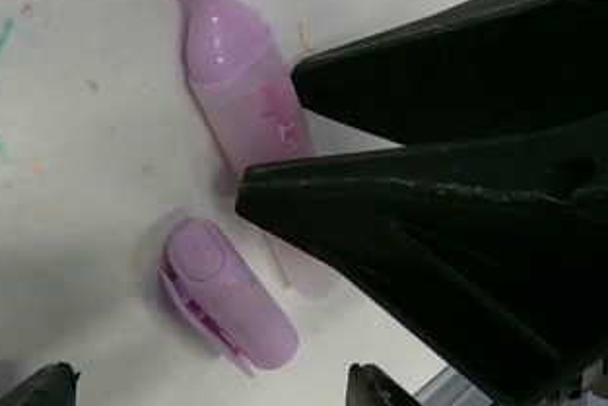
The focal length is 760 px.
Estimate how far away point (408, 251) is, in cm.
16.3
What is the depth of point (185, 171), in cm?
17.9
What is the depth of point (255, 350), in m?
0.183
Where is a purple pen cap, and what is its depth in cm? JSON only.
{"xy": [228, 294], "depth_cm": 16.9}
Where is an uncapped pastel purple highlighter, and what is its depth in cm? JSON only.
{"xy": [243, 76], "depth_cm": 16.9}
